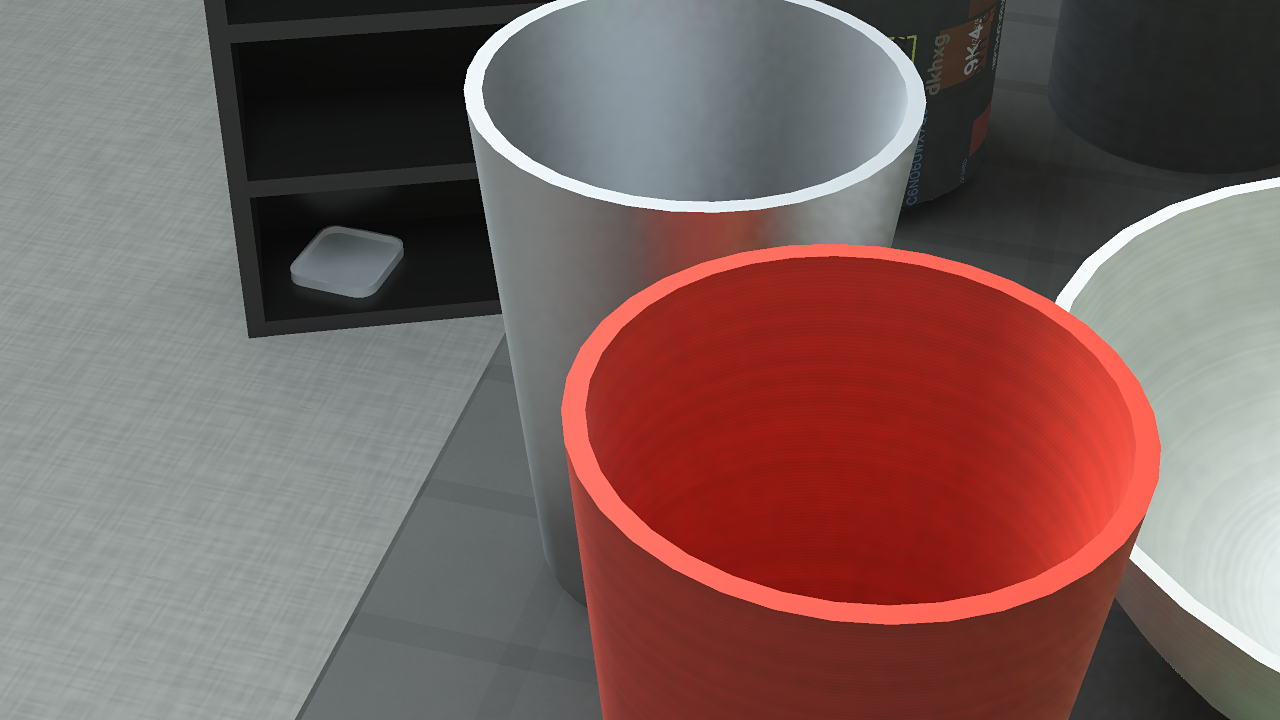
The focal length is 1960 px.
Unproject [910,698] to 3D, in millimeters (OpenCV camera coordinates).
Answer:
(31, 39, 227)

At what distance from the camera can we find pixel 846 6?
446mm

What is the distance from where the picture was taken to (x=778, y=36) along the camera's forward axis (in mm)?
360

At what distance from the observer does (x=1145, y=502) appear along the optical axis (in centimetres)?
23.4

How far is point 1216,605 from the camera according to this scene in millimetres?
374

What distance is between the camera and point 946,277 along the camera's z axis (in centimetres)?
27.1

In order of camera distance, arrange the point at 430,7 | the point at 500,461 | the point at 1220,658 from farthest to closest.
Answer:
the point at 430,7 > the point at 500,461 > the point at 1220,658

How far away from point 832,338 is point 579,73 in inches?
4.02

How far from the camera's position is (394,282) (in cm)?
192.9

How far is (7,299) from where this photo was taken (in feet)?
6.321

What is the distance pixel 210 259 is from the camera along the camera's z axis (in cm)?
198.6

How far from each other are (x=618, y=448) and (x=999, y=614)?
66 mm

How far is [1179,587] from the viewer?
0.308m

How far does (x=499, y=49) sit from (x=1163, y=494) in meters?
0.158

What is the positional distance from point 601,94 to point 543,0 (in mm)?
1389

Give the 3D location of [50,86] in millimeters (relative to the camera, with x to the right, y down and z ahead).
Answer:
(-678, -315, 2256)

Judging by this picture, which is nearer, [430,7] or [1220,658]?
[1220,658]

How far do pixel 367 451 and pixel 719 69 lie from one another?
1.416 meters

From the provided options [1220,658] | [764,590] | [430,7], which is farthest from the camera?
[430,7]

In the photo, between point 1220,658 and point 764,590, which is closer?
point 764,590

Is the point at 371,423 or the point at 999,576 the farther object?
the point at 371,423

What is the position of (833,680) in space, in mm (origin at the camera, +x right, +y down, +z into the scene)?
(22, 37, 224)

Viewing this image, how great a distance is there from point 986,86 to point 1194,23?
0.178 feet
